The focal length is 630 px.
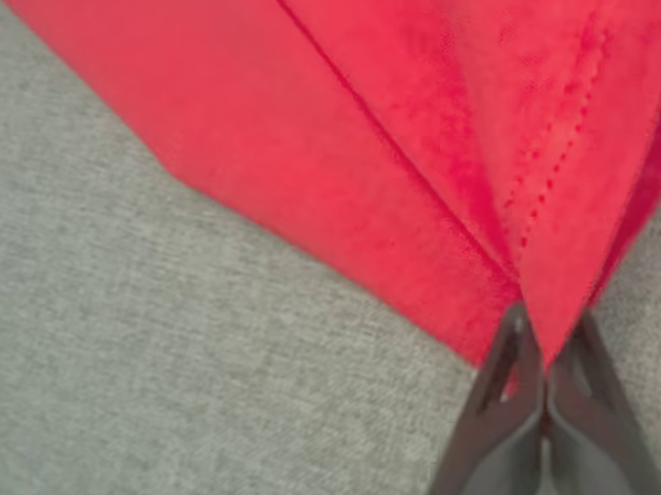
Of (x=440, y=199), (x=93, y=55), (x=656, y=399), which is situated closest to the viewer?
(x=656, y=399)

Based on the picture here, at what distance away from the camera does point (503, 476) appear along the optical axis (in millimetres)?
67

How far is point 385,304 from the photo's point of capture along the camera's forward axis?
4.46 inches

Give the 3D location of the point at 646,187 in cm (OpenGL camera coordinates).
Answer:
(4.8, 1.0, -9.0)

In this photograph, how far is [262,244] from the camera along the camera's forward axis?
13.2 cm

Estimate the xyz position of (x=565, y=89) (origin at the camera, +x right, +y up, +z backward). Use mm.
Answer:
(36, 25, -94)

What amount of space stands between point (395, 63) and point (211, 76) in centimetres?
4.2

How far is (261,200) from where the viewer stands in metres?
0.13

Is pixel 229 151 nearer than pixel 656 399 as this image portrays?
No

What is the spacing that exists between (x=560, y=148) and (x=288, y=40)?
6.3cm

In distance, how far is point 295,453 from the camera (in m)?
0.12

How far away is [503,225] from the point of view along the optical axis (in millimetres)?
95

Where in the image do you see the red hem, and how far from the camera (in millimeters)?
(537,232), 90 millimeters

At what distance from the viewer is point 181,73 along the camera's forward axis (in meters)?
0.14

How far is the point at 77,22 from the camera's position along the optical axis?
0.529 ft

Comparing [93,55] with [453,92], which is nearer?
[453,92]

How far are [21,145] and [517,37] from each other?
0.13m
